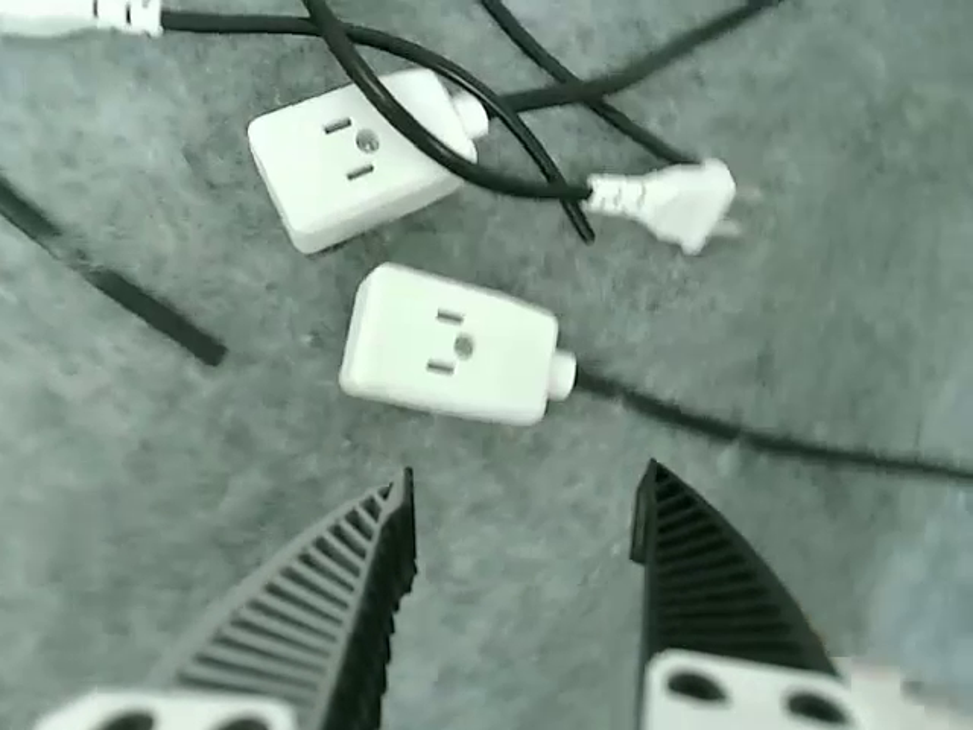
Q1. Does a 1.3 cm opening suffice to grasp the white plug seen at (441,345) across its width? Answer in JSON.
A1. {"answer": false}

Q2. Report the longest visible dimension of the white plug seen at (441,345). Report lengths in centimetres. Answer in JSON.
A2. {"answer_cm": 5.9}

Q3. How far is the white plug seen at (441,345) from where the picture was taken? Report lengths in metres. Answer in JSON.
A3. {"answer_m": 0.162}

